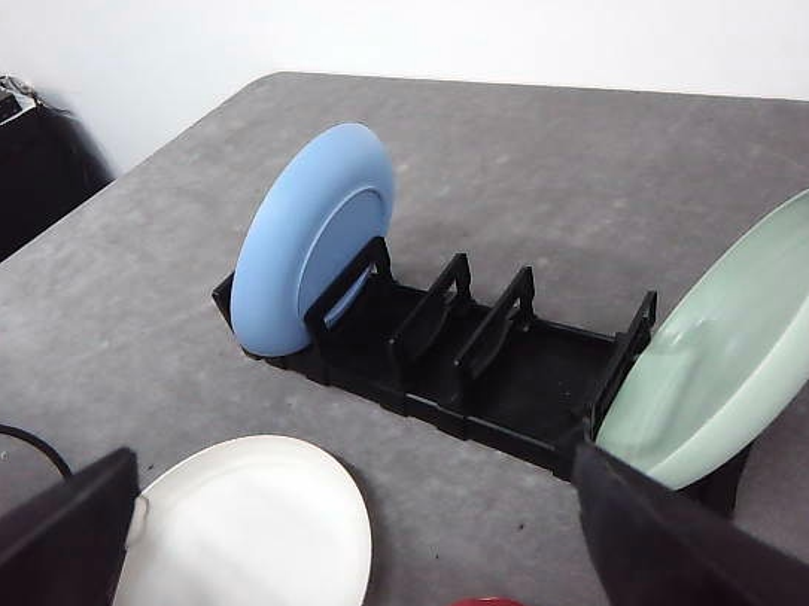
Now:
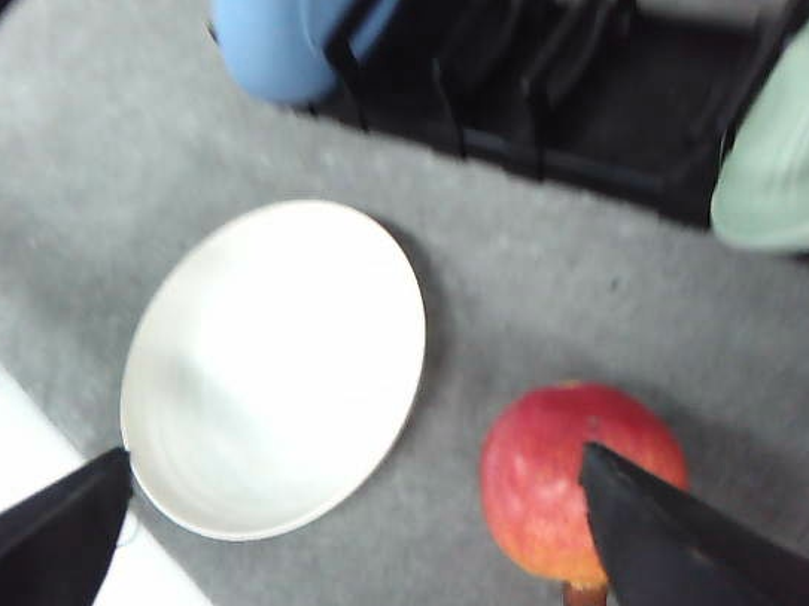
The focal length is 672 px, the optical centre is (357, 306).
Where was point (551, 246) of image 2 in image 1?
[473, 490]
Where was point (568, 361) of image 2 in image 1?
[486, 587]
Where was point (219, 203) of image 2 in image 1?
[192, 432]
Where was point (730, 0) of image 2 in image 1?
[598, 323]
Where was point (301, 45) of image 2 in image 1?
[291, 312]
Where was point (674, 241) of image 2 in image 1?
[565, 493]
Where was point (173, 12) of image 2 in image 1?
[170, 275]
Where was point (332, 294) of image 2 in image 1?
[288, 518]
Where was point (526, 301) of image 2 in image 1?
[452, 534]
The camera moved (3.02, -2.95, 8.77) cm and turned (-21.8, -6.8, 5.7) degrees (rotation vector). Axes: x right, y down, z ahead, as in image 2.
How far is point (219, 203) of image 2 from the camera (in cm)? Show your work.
Match in image 1: (192, 432)
Lens distortion: small
With the camera's turn undone = (192, 432) rotated by (21.8, 6.8, -5.7) degrees = (276, 185)
Shift in x = 276 − 219 = 57 px
Pixels from centre = 276 − 357 = -81 px
Depth = (focal length × move right − pixels from centre × move ahead) ÷ shift = (672 × 3.02 − (-81) × 8.77) ÷ 57 = (2029.44 − (-710.37)) ÷ 57 = 2739.81 ÷ 57 = 48.1 cm
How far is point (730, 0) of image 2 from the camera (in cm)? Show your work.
Match in image 1: (598, 323)
Lens distortion: small
With the camera's turn undone = (598, 323) rotated by (21.8, 6.8, -5.7) degrees = (703, 17)
Shift in x = 703 − 730 = -27 px
Pixels from centre = 703 − 357 = 346 px
Depth = (focal length × move right − pixels from centre × move ahead) ÷ shift = (672 × 3.02 − 346 × 8.77) ÷ (-27) = (2029.44 − 3034.42) ÷ (-27) = -1004.98 ÷ (-27) = 37.2 cm
